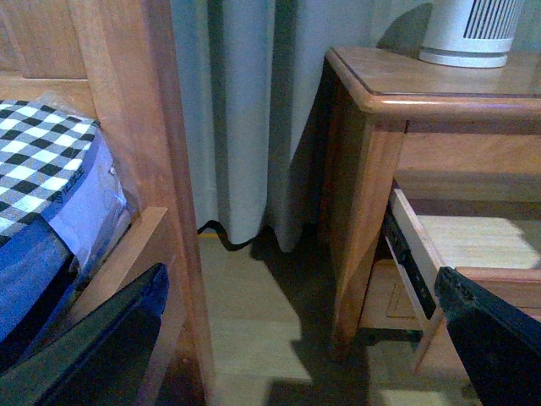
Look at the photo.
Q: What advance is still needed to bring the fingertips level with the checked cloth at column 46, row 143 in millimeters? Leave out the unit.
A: 170
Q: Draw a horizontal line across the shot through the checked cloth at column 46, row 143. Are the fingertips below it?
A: yes
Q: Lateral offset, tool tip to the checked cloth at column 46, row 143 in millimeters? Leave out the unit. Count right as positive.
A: -180
